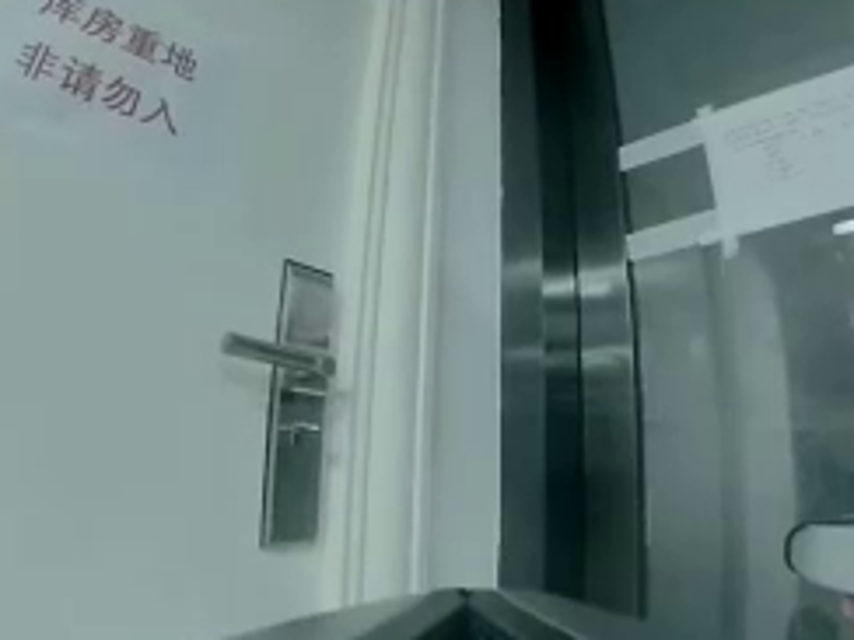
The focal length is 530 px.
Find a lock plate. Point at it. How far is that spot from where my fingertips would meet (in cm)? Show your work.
Where the fingertips would meet: at (506, 576), depth ≈ 11.0 cm
Lock plate: at (295, 407), depth ≈ 59.2 cm
Ahead = object depth − fingertip depth = 59.2 − 11.0 = 48.2 cm
Right of the fingertips ≈ -21.0 cm
Down from the fingertips ≈ 3.2 cm
Straight-line distance = √(ahead² + right² + down²) = √(48.2² + (-21.0)² + 3.2²) = 52.7 cm
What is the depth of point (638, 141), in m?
0.938
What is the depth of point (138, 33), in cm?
49.4
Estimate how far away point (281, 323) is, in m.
0.598
